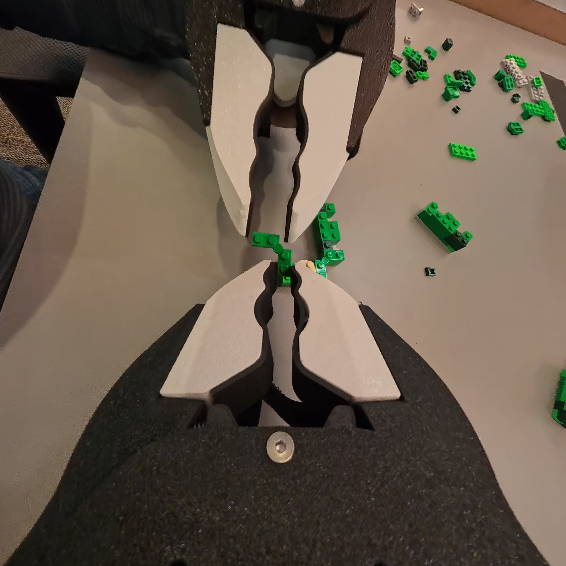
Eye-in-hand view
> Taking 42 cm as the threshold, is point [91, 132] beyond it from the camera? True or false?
False
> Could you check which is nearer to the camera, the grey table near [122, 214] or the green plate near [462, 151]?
grey table
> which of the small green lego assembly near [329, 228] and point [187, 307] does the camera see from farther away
small green lego assembly near [329, 228]
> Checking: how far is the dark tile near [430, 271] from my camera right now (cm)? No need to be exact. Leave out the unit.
21
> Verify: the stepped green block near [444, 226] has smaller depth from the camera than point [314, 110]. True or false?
False
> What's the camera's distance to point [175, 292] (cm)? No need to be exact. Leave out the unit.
16
